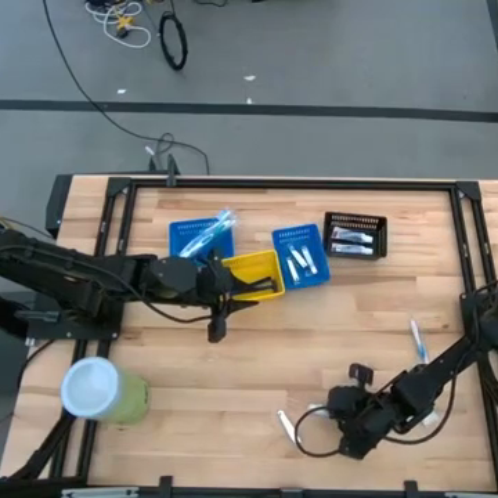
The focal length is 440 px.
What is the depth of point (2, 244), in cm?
68.1
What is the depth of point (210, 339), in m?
0.80
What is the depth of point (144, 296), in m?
0.74
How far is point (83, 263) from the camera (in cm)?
73.3
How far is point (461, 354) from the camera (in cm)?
68.5
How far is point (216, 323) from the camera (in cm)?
78.7
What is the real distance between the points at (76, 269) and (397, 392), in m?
0.58
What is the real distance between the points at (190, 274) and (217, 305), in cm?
12.3
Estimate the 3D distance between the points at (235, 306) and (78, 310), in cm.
33.3
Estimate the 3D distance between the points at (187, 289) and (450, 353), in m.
0.46
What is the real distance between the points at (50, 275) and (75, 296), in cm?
7.0
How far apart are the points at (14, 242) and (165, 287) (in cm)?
24.2
